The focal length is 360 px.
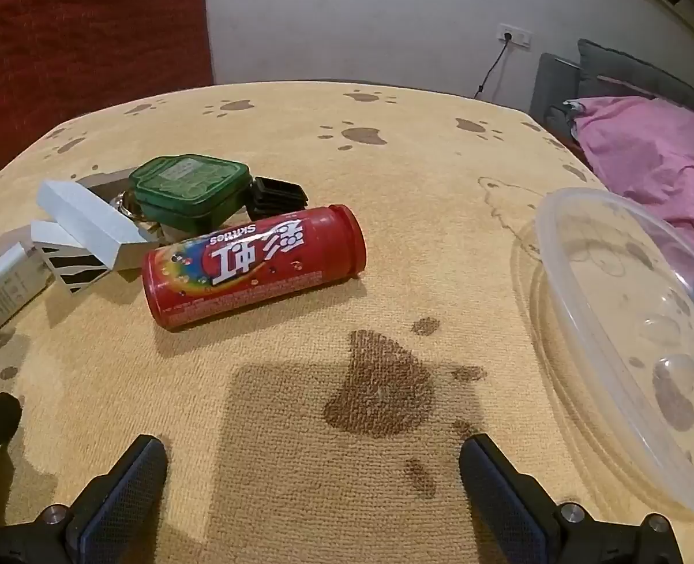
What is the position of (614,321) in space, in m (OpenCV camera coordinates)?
(0.154, 0.015, 0.162)

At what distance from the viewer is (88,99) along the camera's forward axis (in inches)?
21.31

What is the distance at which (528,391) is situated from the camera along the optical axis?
12.7 cm

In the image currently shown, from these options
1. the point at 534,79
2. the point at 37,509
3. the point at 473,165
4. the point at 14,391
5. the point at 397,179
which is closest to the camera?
the point at 37,509

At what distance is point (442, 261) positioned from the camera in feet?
0.587

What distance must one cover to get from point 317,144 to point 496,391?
0.749 ft

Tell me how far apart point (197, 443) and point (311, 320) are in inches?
2.62

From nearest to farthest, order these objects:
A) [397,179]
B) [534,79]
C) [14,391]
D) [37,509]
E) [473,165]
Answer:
[37,509] < [14,391] < [397,179] < [473,165] < [534,79]

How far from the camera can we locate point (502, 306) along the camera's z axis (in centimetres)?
16.0

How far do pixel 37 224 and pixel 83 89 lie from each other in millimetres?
672

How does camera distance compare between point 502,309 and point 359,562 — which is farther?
point 502,309

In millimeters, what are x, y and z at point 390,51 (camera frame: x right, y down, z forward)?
(223, -1077, 1394)

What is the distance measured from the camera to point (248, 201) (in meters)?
0.170

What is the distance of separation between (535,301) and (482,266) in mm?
33

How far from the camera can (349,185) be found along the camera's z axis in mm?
228

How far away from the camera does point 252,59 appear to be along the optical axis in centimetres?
140.5

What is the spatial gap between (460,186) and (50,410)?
274 millimetres

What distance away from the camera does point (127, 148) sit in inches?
11.33

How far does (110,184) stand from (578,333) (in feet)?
0.835

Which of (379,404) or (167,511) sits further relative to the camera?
(379,404)

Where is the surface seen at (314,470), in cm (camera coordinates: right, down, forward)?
(-0.9, 5.9, 10.1)

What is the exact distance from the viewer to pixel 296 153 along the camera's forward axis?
0.261 metres

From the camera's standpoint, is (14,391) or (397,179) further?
(397,179)
